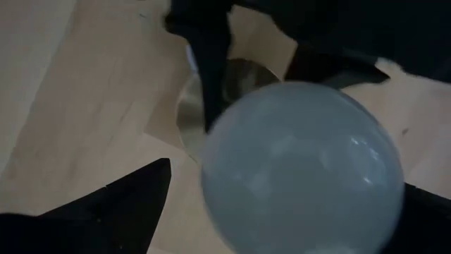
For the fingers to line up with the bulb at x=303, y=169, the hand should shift 1.0 cm right.
